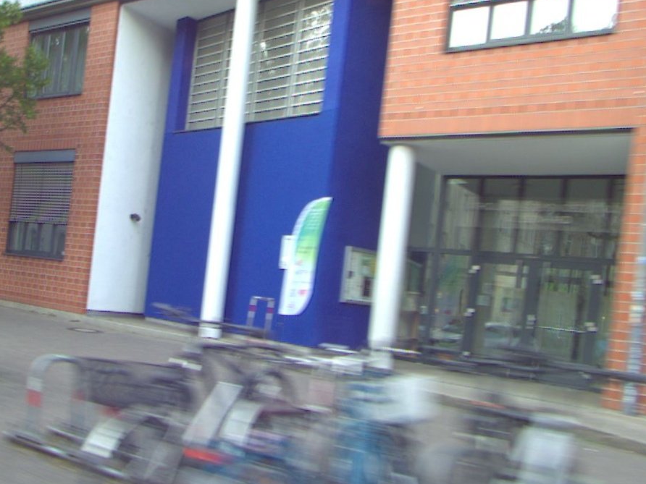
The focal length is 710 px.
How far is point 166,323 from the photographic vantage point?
613 inches

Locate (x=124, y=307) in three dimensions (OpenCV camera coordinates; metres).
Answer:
(-4.71, 1.48, 16.45)

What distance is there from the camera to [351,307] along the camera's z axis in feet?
44.9

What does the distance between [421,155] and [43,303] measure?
9.17 m

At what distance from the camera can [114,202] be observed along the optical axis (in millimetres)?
16034

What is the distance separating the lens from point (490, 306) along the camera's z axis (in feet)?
53.6

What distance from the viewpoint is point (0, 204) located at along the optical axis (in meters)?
17.2

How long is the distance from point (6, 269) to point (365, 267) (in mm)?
9124

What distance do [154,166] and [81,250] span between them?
2862 millimetres

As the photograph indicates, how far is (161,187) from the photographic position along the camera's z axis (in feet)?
53.2

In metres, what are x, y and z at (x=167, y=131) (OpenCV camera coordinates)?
(-3.59, -2.47, 16.33)

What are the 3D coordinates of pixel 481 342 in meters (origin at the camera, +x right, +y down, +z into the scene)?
(3.34, 2.13, 16.29)

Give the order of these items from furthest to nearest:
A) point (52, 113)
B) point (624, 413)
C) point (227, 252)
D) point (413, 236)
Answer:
point (52, 113) > point (413, 236) > point (227, 252) > point (624, 413)

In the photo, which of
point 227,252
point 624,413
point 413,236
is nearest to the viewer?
point 624,413

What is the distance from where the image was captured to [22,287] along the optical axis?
16.4 m

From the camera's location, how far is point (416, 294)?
1499cm

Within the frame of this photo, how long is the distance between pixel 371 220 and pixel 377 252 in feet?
2.34

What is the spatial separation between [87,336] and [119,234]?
13.0ft

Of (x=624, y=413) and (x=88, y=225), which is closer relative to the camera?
(x=624, y=413)

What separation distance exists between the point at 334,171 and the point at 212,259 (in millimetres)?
2887

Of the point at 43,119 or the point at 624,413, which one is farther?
the point at 43,119

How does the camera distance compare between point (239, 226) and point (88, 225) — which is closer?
point (239, 226)

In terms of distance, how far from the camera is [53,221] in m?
16.1
